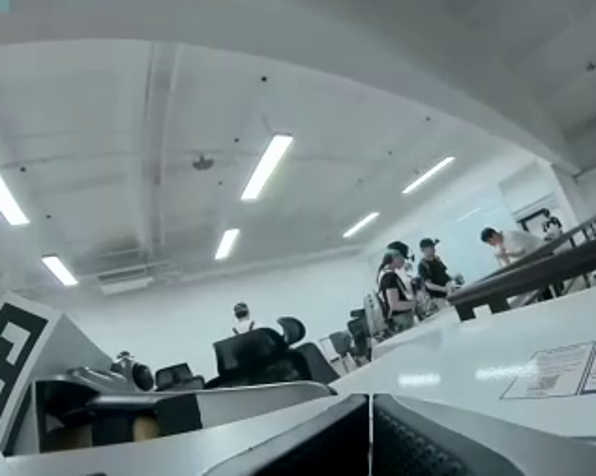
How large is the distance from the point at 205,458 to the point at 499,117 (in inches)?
102.72

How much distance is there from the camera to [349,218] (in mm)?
5131

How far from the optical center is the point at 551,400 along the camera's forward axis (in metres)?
0.094

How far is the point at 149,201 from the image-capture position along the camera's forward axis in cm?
404.0

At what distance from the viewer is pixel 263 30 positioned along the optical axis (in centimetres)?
101.1

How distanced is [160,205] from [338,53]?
3.721m

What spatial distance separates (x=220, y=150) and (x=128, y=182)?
127.1 cm

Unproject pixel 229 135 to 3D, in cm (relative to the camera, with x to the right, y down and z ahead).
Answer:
(-85.1, -121.9, 343.3)

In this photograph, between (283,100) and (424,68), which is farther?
(283,100)

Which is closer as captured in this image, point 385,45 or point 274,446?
point 274,446

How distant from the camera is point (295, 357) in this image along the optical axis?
130.8 centimetres

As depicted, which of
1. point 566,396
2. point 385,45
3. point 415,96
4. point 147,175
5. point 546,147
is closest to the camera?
point 566,396

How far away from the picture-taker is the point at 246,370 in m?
1.123

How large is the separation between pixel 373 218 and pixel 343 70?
4037 millimetres

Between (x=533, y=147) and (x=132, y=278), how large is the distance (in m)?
6.280

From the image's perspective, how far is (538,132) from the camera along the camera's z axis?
2342 millimetres

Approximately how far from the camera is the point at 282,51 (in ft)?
3.673

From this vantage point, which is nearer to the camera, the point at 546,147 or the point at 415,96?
the point at 415,96

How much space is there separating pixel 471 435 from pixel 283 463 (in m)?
0.053

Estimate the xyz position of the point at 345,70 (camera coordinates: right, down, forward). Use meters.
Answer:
(0.196, -0.821, 1.271)

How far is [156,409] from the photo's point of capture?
108 mm

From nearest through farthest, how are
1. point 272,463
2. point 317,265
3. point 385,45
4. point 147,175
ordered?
point 272,463 < point 385,45 < point 147,175 < point 317,265

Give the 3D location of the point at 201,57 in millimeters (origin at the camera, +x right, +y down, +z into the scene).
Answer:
(-934, -1604, 2393)
